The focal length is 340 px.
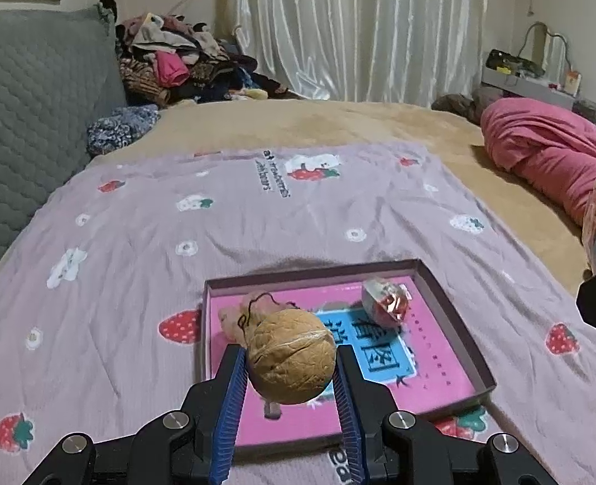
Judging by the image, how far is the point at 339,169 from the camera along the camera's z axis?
2.589 feet

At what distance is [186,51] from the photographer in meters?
1.565

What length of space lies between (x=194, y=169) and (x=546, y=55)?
361.3 centimetres

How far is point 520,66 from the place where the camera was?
7.666 ft

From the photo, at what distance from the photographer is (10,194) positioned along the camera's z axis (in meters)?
0.591

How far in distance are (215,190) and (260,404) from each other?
0.468 m

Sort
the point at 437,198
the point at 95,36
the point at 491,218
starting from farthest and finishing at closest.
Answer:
the point at 95,36 → the point at 437,198 → the point at 491,218

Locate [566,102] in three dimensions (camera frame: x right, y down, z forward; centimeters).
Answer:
(196.4, -106.8, 180.9)

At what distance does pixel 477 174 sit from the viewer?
84.9 cm

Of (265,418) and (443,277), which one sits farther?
(443,277)

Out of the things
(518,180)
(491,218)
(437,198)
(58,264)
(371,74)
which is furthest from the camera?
(371,74)

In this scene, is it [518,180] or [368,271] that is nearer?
[368,271]

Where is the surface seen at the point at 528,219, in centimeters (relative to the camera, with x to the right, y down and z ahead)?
(52.5, -6.0, 66.1)

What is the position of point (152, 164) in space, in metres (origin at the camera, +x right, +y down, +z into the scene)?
(-0.369, -0.202, 0.809)

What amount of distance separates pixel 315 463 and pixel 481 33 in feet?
11.116

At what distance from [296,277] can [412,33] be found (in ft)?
8.836

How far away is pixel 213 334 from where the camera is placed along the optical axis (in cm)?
39.4

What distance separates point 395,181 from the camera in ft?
2.427

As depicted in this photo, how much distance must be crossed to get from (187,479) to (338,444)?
0.277 meters

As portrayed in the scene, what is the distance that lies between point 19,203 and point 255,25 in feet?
6.773

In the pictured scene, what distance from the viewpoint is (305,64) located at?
2232 mm

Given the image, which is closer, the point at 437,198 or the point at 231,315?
the point at 231,315

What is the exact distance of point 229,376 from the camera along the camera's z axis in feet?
0.319
